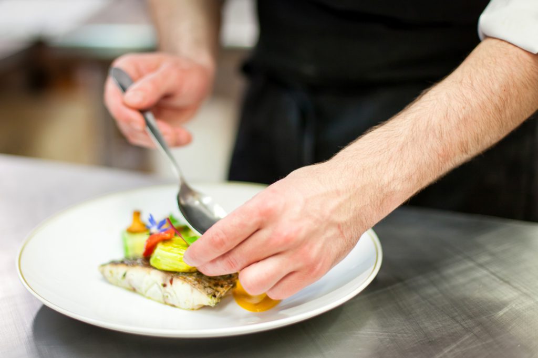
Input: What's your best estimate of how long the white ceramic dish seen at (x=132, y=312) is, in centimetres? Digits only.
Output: 28.0
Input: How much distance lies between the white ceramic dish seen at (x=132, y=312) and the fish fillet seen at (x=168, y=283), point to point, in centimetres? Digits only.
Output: 3.6
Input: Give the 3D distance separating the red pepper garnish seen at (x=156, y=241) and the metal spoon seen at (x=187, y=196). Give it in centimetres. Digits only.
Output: 6.3
